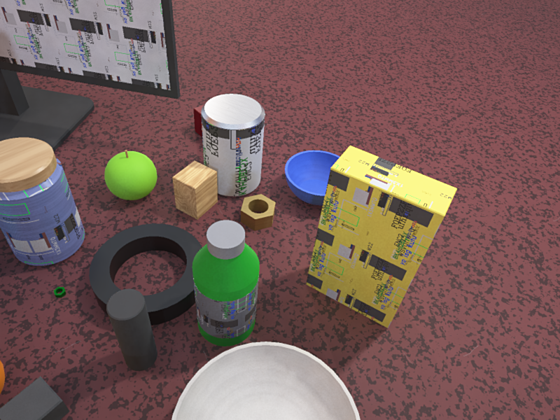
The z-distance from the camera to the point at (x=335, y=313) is 44.0 centimetres.
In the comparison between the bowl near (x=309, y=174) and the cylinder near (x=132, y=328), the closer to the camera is the cylinder.
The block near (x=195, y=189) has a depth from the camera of 48.2 centimetres.
